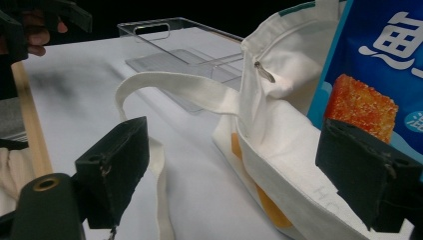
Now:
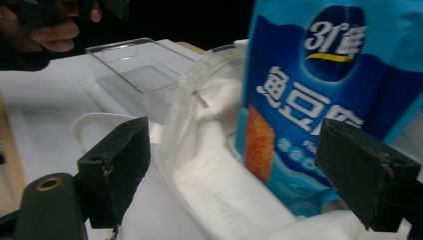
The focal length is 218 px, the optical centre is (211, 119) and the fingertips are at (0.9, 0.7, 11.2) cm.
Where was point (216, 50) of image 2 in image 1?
[285, 12]
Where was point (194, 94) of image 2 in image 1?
[256, 66]
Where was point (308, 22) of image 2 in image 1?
out of view
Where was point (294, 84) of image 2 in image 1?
out of view
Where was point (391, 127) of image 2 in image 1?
out of view
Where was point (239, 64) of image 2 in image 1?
[311, 32]
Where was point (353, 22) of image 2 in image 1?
out of view
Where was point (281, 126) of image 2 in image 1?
[418, 93]
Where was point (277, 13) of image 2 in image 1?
out of view
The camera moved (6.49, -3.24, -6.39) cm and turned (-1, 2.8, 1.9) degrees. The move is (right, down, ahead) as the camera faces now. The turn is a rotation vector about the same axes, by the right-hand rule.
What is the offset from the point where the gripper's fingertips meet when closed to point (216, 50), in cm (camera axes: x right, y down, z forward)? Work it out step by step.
In image 1: (285, 12)
Lens distortion: small
Without the rotation = (285, 12) rotated by (1, -2.8, -1.9) degrees = (270, 7)
Disparity in x = 270 - 216 = 54 px
Pixels from centre = 270 - 211 = 59 px
Depth = (focal length * move right - pixels from centre * move ahead) / disparity = (218 * 6.49 - 59 * (-6.39)) / 54 = (1414.82 - (-377.01)) / 54 = 1791.83 / 54 = 33.2 cm
Right of the camera ≈ 0.9 cm
Down from the camera ≈ -10.6 cm
Offset = (right, down, depth) - fingertips = (0.9, -10.6, 33.2) - (0.9, 0.7, 11.2) = (0.0, -11.3, 22.0) cm
Between the fingers? no
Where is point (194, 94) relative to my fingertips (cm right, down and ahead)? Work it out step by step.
In image 1: (256, 66)
Lens distortion: small
Without the rotation = (256, 66) rotated by (1, -2.8, -1.9) degrees = (243, 61)
Disparity in x = 243 - 194 = 49 px
Pixels from centre = 243 - 211 = 32 px
Depth = (focal length * move right - pixels from centre * move ahead) / disparity = (218 * 6.49 - 32 * (-6.39)) / 49 = (1414.82 - (-204.48)) / 49 = 1619.3 / 49 = 33.0 cm
Right of the camera = (x - centre x) * depth / focal length = (194 - 211) * 33.0 / 218 = -2.6 cm
Down from the camera = (y - centre y) * depth / focal length = (94 - 119) * 33.0 / 218 = -3.8 cm
Offset = (right, down, depth) - fingertips = (-2.6, -3.8, 33.0) - (0.9, 0.7, 11.2) = (-3.5, -4.5, 21.8) cm
Between the fingers? no
